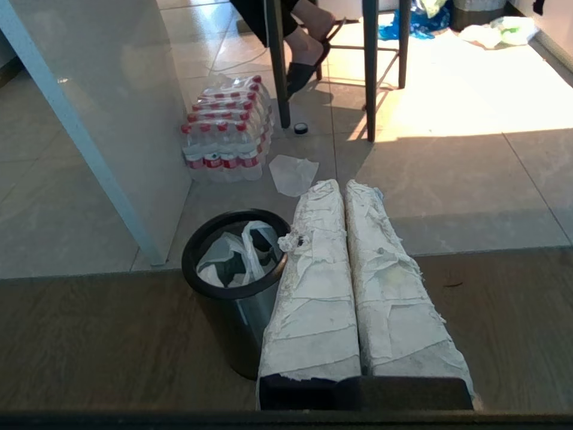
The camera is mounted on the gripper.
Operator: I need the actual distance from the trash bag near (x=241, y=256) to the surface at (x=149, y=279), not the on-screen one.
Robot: ~526 millimeters
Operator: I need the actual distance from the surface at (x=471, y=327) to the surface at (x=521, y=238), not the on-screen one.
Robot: ~338 millimeters
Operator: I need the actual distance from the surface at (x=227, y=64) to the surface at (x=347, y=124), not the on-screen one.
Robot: ~925 millimeters
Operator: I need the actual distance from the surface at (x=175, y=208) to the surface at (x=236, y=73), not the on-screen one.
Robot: ~1064 millimeters
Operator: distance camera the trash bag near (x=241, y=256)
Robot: I'd say 706 millimeters.
